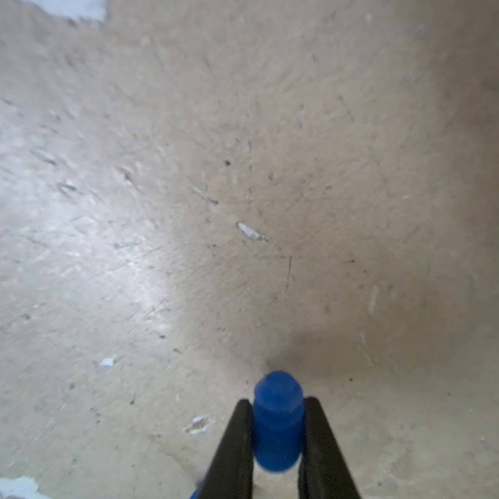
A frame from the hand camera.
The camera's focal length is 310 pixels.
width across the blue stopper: 1.3 centimeters
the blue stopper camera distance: 8.2 centimeters
